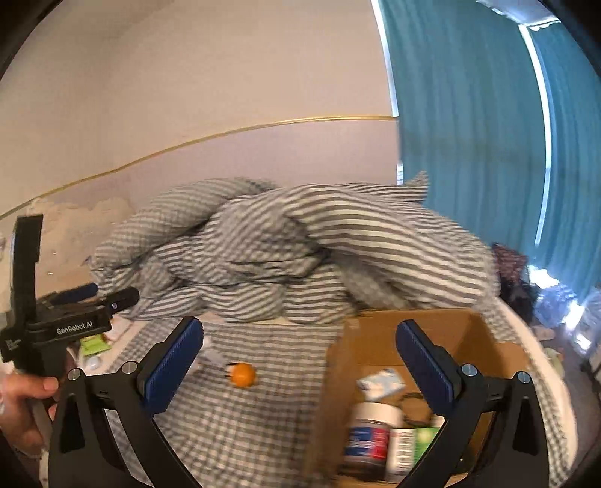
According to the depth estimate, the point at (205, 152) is 130.3 cm from the camera.
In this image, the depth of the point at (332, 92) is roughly 109.0 cm.
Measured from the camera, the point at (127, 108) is 115.1 cm away.
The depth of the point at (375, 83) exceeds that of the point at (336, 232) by 59.5 cm.
